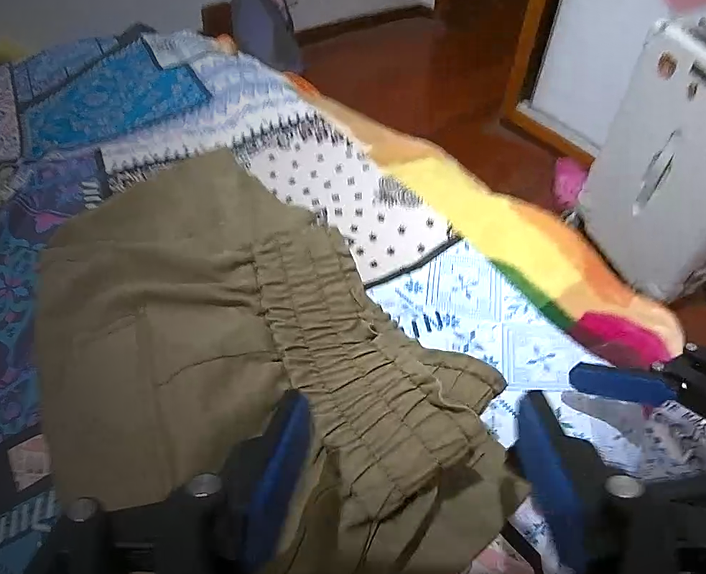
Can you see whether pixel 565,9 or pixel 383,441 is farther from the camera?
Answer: Pixel 565,9.
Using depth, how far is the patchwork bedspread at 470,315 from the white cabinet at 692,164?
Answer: 28.3 inches.
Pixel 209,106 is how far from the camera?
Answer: 17.6 inches.
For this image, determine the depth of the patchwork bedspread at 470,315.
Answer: 11.2 inches.
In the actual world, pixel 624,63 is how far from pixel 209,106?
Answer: 43.7 inches.
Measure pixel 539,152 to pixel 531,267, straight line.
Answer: 46.0 inches.
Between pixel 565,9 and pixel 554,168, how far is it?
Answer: 19.9 inches.
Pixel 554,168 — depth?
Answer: 48.7 inches.
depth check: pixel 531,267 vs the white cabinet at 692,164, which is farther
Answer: The white cabinet at 692,164.
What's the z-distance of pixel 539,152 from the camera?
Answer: 51.2 inches.
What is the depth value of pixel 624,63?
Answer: 37.0 inches.
